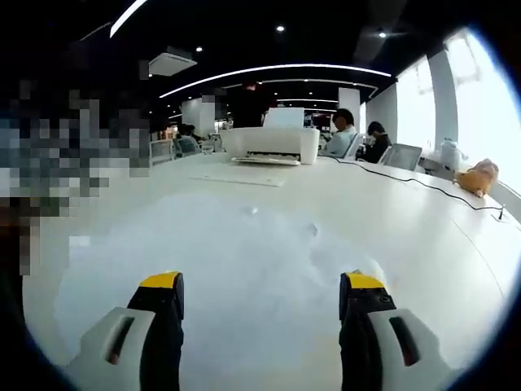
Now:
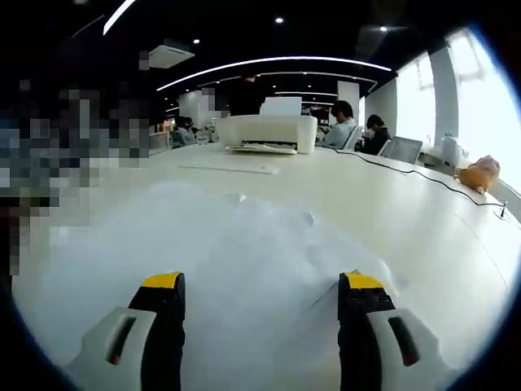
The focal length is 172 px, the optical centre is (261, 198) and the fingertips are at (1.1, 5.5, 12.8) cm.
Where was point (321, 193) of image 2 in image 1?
[322, 205]
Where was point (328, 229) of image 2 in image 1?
[331, 238]
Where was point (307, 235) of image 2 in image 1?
[310, 243]
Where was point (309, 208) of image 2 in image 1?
[313, 218]
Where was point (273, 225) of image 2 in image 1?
[277, 234]
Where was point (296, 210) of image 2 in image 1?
[300, 220]
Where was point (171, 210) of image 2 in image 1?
[180, 222]
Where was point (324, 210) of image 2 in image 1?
[327, 220]
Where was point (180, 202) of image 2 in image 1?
[189, 214]
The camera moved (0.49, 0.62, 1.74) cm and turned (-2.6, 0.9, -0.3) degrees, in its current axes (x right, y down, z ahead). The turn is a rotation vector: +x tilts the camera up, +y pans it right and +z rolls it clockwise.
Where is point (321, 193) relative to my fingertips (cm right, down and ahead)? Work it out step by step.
Match in image 1: (322, 205)
Lens distortion: small
Corrected for the turn = (322, 205) rotated by (2.6, -0.9, 0.3) degrees = (319, 197)
Shift in y = 197 − 193 = 4 px, too small to triangulate
Depth by eye ≈ 27.3 cm
Right of the camera ≈ 10.0 cm
Down from the camera ≈ -0.8 cm
From the fingertips = (right, down, depth) − fingertips = (10.0, -0.8, 27.3) − (1.1, 5.5, 12.8) = (8.9, -6.3, 14.5) cm
Between the fingers? no
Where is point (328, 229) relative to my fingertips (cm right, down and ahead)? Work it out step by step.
Match in image 1: (331, 238)
Lens distortion: small
Corrected for the turn = (331, 238) rotated by (2.6, -0.9, 0.3) degrees = (327, 230)
Shift in x = 327 − 328 = -1 px, too small to triangulate
Depth by eye ≈ 17.7 cm
Right of the camera ≈ 7.4 cm
Down from the camera ≈ 3.4 cm
From the fingertips = (right, down, depth) − fingertips = (7.4, 3.4, 17.7) − (1.1, 5.5, 12.8) = (6.3, -2.1, 4.9) cm
Between the fingers? no
